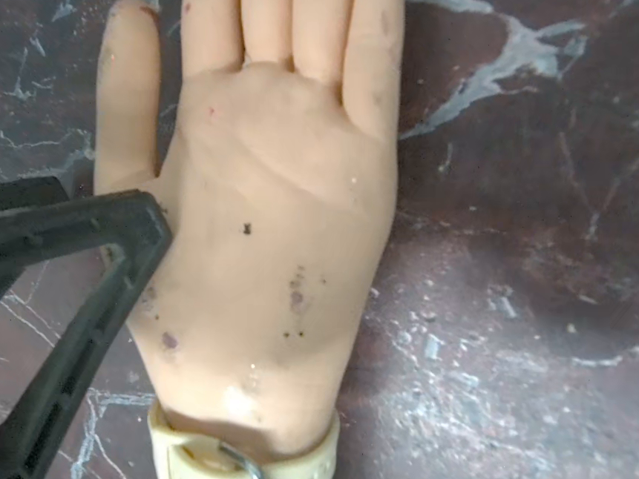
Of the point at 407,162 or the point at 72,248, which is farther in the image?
the point at 407,162

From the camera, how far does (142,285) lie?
12.5 cm

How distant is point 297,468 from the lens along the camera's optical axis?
0.441ft

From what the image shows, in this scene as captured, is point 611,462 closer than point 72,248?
No

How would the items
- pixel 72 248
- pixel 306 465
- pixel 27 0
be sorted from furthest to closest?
pixel 27 0
pixel 306 465
pixel 72 248

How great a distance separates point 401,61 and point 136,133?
0.076m

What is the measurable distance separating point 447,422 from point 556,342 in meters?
0.039

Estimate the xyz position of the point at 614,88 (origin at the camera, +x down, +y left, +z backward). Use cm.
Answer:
(-3.3, -6.8, -12.6)

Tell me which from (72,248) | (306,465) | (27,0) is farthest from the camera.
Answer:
(27,0)

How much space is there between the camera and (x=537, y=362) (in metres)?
0.143

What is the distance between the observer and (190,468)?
0.129 meters

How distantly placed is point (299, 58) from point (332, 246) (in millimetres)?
47

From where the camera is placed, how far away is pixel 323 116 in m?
0.126

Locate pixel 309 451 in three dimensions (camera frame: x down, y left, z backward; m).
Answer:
(0.055, 0.003, -0.138)

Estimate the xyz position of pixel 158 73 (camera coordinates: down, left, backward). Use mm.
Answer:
(-47, 49, -147)

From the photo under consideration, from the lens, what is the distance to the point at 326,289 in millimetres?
128

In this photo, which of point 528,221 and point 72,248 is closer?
point 72,248

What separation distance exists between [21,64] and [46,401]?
0.158 m

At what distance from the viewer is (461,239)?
0.145 meters

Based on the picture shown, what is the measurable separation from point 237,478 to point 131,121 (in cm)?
9.7

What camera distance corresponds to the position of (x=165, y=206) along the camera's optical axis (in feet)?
0.447

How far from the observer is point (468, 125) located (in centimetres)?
13.9

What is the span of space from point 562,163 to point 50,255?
0.125 m
